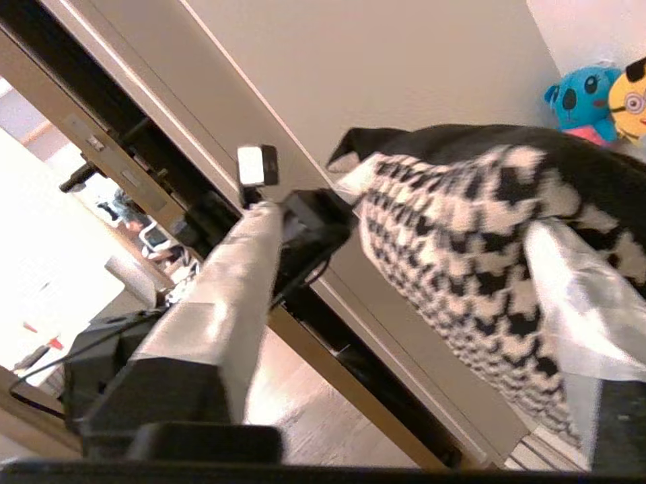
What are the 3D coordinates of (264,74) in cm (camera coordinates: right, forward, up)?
(-8.5, 64.6, 24.6)

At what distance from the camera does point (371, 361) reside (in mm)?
941

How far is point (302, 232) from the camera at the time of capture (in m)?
0.444

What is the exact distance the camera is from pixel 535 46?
0.733 m

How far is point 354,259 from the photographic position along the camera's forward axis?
704 millimetres

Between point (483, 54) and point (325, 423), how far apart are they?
127.5 centimetres

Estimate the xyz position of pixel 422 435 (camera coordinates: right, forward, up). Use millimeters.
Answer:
(234, 993, -457)

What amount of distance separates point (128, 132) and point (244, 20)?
262mm

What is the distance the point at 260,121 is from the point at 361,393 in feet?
1.900

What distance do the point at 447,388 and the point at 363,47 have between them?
0.639m

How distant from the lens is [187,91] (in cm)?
64.2

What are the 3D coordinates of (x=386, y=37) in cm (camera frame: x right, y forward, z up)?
(10.0, 66.8, 32.0)

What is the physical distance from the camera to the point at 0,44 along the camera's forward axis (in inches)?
25.54

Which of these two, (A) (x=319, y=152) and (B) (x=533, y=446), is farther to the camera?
(B) (x=533, y=446)

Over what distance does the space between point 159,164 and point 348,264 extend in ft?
1.158

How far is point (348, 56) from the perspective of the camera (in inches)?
26.08

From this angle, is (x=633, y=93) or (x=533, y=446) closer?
(x=633, y=93)

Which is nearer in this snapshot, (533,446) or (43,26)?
(43,26)

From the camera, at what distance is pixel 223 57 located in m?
0.640

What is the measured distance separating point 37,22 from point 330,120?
444 mm

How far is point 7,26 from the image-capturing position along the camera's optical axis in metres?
0.650
